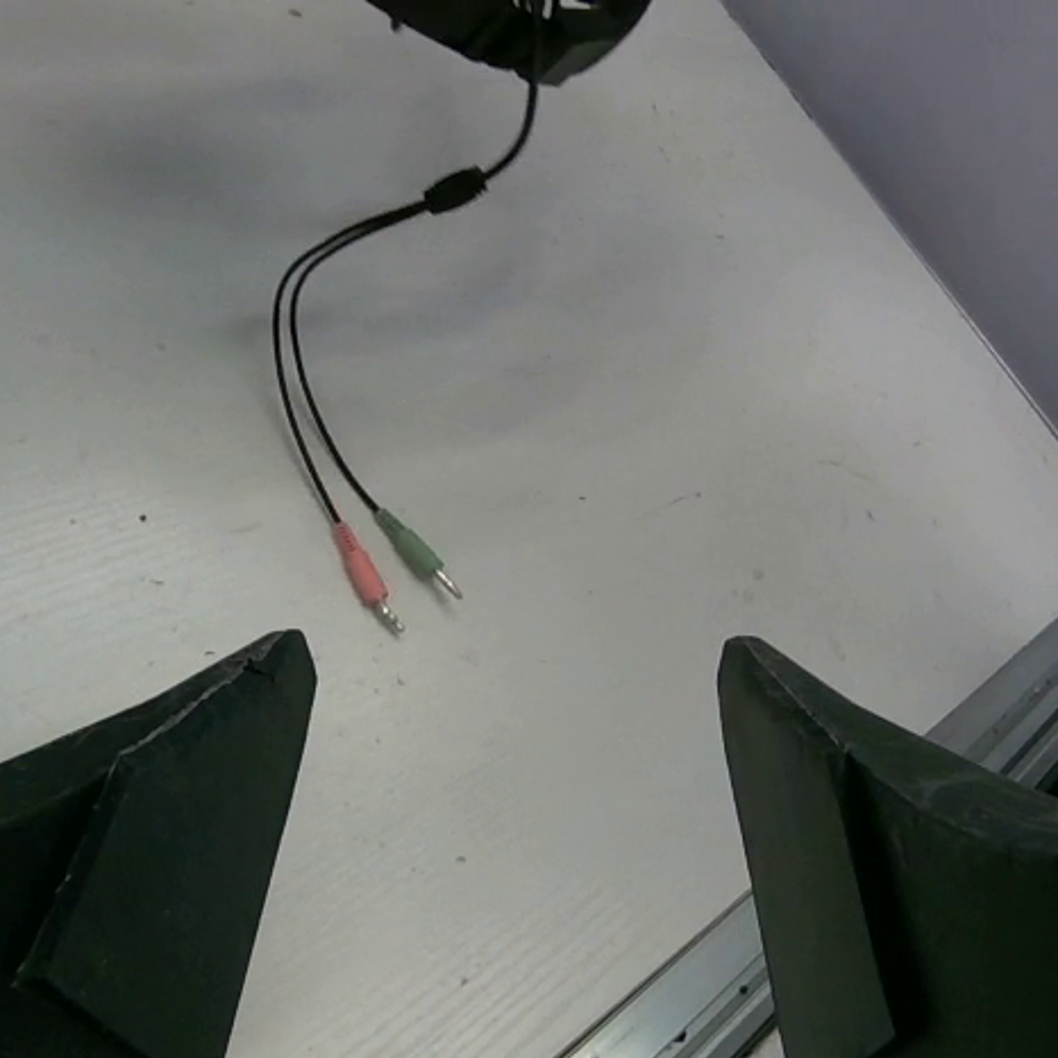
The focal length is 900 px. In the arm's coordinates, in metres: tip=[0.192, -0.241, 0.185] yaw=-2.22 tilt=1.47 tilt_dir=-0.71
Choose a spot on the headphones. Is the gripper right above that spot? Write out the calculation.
Headphones: at (552, 46)
Going straight down, the gripper lands at: (282, 867)
Gap right in the picture ~ 0.018 m
Gap up in the picture ~ 0.238 m
Picture right, in the arm's axes = (cos(yaw), sin(yaw)) = (cos(-2.22), sin(-2.22)) = (-0.605, -0.797)
Picture up, in the arm's axes = (-sin(yaw), cos(yaw)) = (0.797, -0.605)
Move = gap right * picture right + gap up * picture up = 0.018 * (-0.605, -0.797) + 0.238 * (0.797, -0.605) = (0.179, -0.158) m
Goal = tip + move = (0.192, -0.241) + (0.179, -0.158) = (0.371, -0.399) m
Distance to move = sqrt(0.179**2 + (-0.158)**2) = 0.239 m
Lined up (within 0.02 m)? 0.239 >= 0.02, so no
